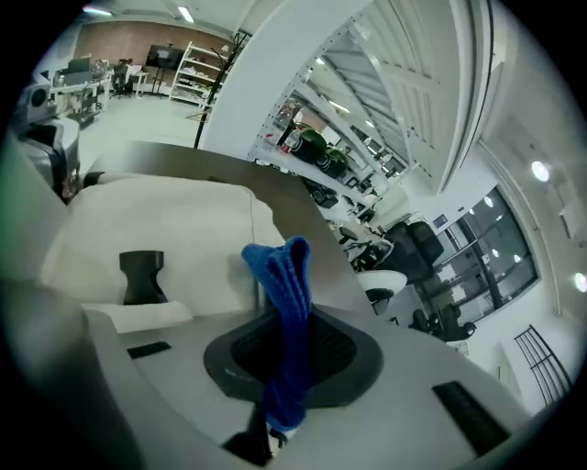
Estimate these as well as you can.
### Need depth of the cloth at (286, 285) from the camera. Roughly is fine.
0.08 meters

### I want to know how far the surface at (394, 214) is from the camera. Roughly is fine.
4.25 meters

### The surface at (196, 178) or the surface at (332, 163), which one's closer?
the surface at (196, 178)

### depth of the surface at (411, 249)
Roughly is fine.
0.89 meters

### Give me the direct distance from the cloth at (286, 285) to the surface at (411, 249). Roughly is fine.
1.20 meters

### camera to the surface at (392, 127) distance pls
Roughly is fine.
1.01 meters

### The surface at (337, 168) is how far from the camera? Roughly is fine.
1.27 meters

